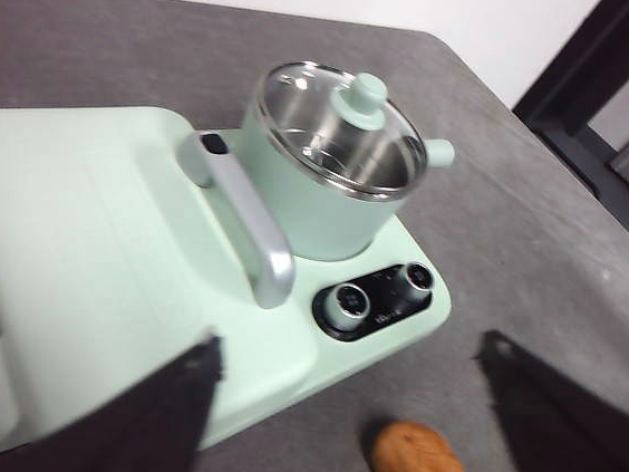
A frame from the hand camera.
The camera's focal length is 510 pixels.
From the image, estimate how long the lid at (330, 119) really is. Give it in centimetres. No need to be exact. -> 15 cm
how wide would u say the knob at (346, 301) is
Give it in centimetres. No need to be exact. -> 4 cm
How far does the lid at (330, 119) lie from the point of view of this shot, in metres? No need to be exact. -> 0.41 m
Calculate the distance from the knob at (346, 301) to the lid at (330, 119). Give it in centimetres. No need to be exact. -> 15 cm
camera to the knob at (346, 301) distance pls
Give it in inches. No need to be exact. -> 15 in
